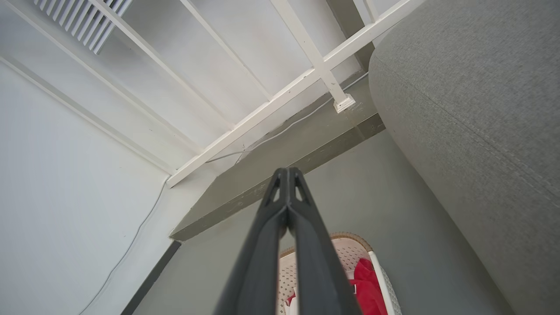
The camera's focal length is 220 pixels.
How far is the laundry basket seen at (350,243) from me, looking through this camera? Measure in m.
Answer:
0.401
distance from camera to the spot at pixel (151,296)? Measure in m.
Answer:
0.955
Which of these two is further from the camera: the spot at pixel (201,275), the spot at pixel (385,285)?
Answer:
spot at pixel (201,275)
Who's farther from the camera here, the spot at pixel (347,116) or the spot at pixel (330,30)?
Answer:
spot at pixel (330,30)
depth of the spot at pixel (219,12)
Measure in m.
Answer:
0.798
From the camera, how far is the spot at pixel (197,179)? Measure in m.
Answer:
1.081
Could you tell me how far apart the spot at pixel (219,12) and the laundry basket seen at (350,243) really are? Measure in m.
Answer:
0.890
